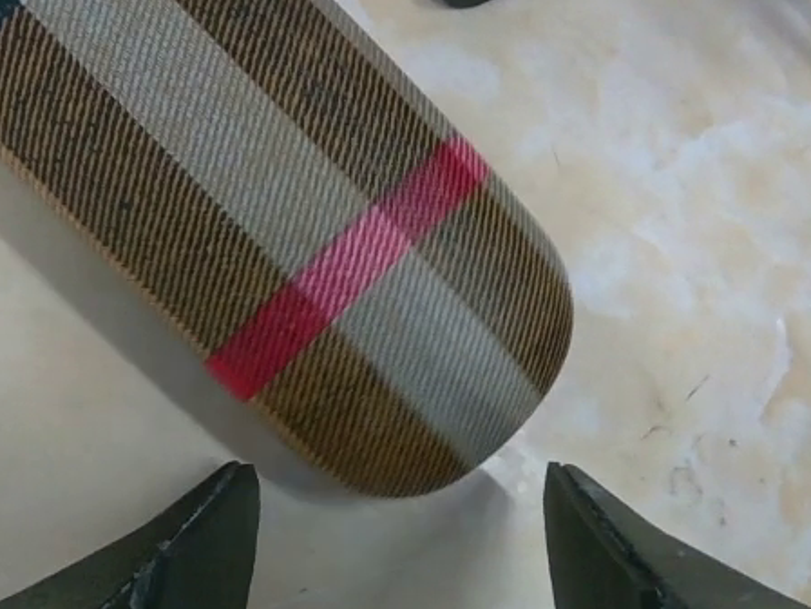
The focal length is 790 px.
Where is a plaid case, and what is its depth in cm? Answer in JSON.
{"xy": [219, 187], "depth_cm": 12.4}
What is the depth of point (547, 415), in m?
0.171
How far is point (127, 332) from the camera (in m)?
0.154
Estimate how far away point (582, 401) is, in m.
0.173
